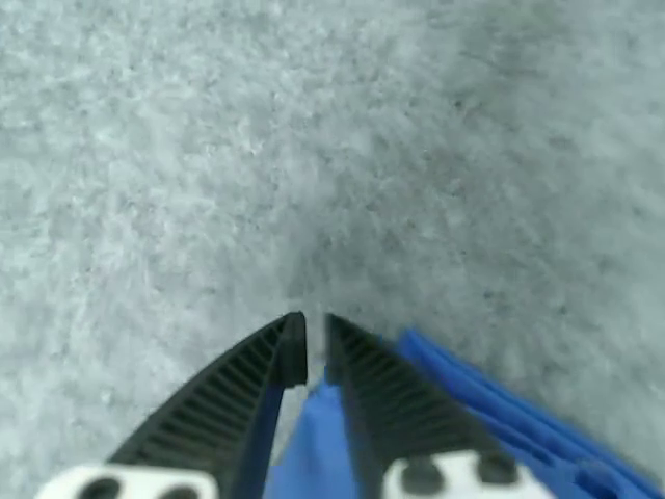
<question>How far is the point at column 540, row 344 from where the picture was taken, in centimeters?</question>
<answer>14.3</answer>
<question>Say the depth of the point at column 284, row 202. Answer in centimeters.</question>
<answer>13.2</answer>
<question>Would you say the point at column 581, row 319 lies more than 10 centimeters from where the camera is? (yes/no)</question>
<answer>Yes.</answer>
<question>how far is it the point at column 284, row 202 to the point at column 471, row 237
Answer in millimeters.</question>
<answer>55</answer>
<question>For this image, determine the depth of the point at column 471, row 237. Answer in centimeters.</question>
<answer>13.7</answer>
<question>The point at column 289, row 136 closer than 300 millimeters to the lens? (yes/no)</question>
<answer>Yes.</answer>
